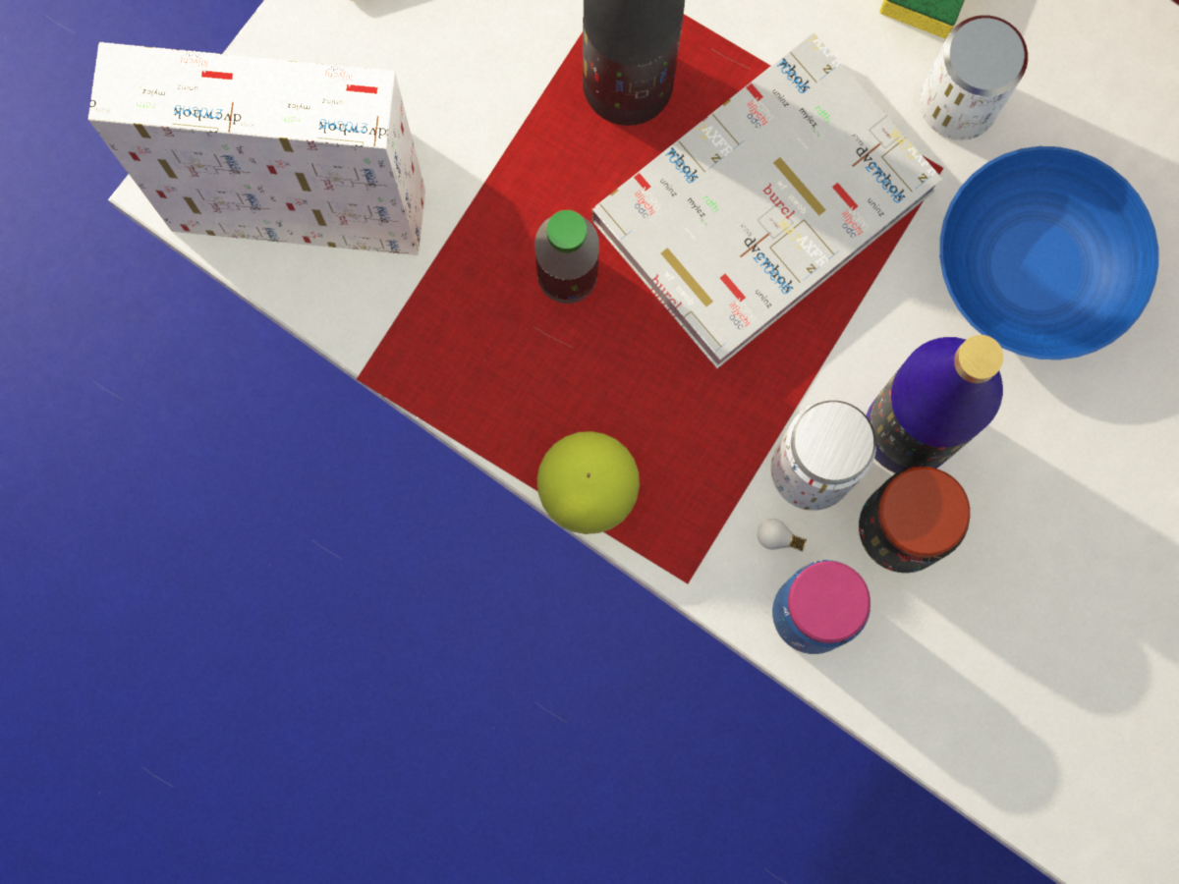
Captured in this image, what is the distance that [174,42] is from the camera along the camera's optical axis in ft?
8.505

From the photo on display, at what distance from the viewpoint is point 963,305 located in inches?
66.31

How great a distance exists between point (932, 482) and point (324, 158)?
1.685ft

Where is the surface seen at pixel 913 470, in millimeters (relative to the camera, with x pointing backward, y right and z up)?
(-1589, 245, -22)

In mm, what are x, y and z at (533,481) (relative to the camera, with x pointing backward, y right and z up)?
(-1697, -45, -32)

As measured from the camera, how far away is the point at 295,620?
2.482 metres

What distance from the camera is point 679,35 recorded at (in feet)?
5.254

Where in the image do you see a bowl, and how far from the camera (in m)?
(1048, 252), 1.726 m

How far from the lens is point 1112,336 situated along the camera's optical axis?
1.671 metres

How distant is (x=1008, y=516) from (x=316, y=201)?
1.984ft

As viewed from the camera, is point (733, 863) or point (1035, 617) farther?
point (733, 863)

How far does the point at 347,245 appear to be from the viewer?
1.714m

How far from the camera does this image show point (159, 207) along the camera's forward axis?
65.08 inches

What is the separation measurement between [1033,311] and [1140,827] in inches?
16.58

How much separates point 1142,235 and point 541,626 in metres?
1.011

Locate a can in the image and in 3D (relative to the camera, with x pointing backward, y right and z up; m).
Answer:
[973, 77], at (-1.626, 0.297, 0.282)

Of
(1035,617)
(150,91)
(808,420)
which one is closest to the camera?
(150,91)

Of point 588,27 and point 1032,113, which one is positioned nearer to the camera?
point 588,27

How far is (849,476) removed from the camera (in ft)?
5.081
